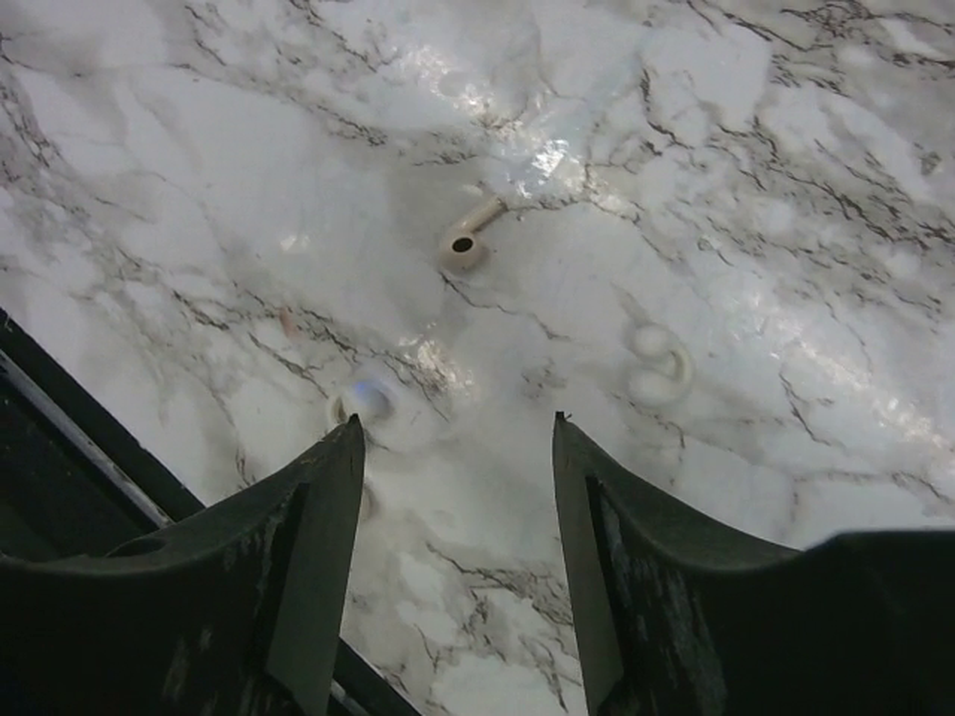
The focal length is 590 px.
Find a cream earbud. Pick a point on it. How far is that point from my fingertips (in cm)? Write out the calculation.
Where the fingertips would meet: at (457, 438), depth ≈ 14.9 cm
Cream earbud: at (661, 381), depth ≈ 20.6 cm
Ahead = object depth − fingertip depth = 20.6 − 14.9 = 5.7 cm
Right of the fingertips ≈ 7.0 cm
Down from the fingertips ≈ -1.3 cm
Straight-line distance = √(ahead² + right² + down²) = √(5.7² + 7.0² + (-1.3)²) = 9.1 cm
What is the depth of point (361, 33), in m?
0.219
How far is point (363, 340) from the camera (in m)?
0.231
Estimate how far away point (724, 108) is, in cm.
19.3
